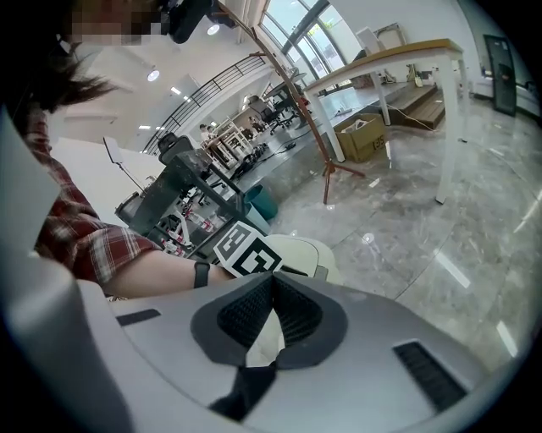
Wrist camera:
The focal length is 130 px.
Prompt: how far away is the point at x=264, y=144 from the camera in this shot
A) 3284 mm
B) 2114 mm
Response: B) 2114 mm

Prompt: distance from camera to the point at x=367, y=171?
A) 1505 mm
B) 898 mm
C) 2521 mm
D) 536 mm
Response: B) 898 mm

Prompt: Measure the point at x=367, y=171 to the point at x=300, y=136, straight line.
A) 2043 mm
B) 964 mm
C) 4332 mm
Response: B) 964 mm

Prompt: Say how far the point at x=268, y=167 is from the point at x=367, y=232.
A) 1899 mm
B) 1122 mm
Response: B) 1122 mm

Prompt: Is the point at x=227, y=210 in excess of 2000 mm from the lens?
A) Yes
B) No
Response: B) No

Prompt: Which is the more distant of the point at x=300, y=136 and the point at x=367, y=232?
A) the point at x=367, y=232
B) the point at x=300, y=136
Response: B) the point at x=300, y=136

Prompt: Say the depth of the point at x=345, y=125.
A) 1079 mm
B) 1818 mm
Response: A) 1079 mm

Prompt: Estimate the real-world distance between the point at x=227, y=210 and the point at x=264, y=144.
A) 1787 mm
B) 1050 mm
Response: A) 1787 mm

